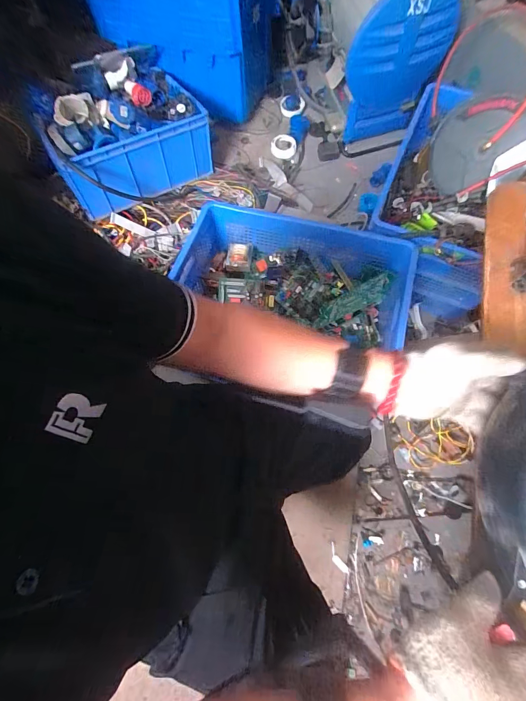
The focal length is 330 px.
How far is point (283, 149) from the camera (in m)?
1.38
